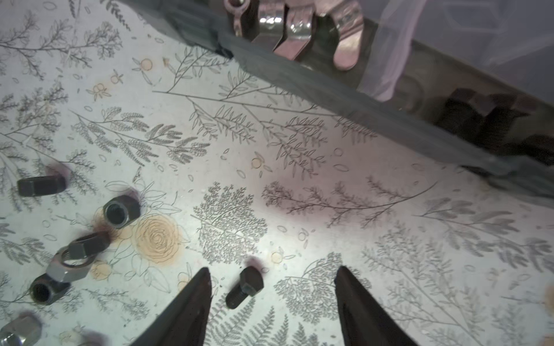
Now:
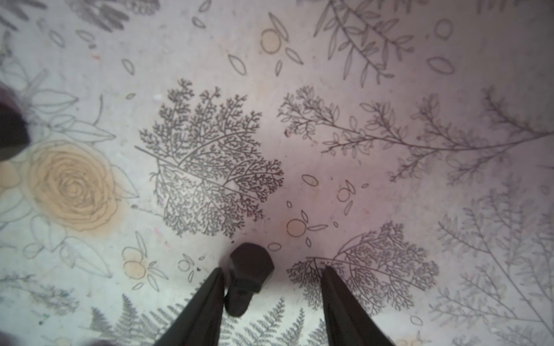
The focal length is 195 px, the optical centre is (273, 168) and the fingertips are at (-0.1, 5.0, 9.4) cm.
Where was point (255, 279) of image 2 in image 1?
[252, 287]
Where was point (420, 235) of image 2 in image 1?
[353, 260]
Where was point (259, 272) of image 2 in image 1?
[256, 283]
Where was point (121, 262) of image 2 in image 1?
[176, 282]
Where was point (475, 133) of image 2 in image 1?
[369, 199]
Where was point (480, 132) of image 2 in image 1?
[371, 198]
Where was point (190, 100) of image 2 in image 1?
[219, 191]
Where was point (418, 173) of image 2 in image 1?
[342, 222]
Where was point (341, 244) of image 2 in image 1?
[305, 267]
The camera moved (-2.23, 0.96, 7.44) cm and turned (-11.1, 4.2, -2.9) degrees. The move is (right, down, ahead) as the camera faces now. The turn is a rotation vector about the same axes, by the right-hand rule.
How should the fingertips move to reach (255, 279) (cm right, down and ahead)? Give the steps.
Same point in image 1: (252, 287)
Lens distortion: small, but non-square pixels can throw off triangulation
Depth ~ 7.8 cm
Right of the camera ~ -0.7 cm
Down from the camera ~ 4.2 cm
From the fingertips = (right, down, depth) - fingertips = (-0.7, 4.2, 7.8) - (-0.1, 5.0, 9.4) = (-0.6, -0.8, -1.6) cm
Would closing now pinch that exact spot? maybe
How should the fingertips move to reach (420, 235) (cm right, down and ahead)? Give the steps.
Same point in image 1: (353, 260)
Lens distortion: small
Corrected for the turn = (353, 260) rotated by (11.1, -4.2, 2.9) degrees = (329, 219)
Shift in x = 329 - 420 = -91 px
Pixels from centre = 329 - 273 = 56 px
Depth = (focal length * move right - pixels from centre * move ahead) / shift = (195 * (-2.23) - 56 * 7.44) / (-91) = (-434.85 - 416.64) / (-91) = -851.49 / (-91) = 9.4 cm
Right of the camera ~ 7.1 cm
Down from the camera ~ 3.0 cm
From the fingertips = (right, down, depth) - fingertips = (7.1, 3.0, 9.4) - (-0.1, 5.0, 9.4) = (7.2, -2.0, 0.0) cm
Would closing now pinch that exact spot? no
